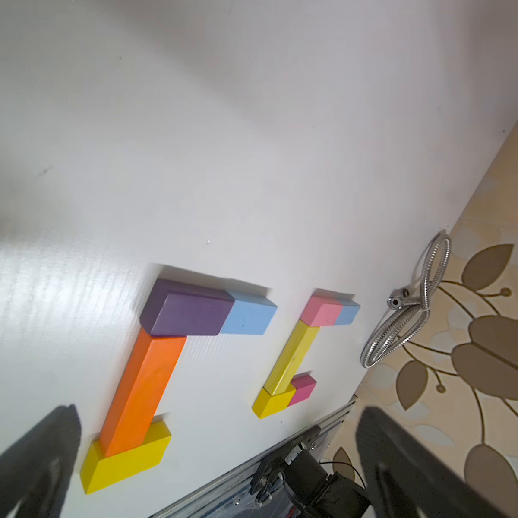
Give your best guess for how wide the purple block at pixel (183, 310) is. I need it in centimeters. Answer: ~3.2 centimeters
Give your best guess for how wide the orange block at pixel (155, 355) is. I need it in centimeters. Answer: ~3.1 centimeters
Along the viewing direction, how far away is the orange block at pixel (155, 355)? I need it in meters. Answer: ~0.179 meters
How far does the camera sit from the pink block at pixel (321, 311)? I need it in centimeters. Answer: ~31.1 centimeters
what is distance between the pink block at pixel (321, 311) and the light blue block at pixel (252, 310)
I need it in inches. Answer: ~4.8 inches
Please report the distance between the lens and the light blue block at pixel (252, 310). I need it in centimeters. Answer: ~22.5 centimeters
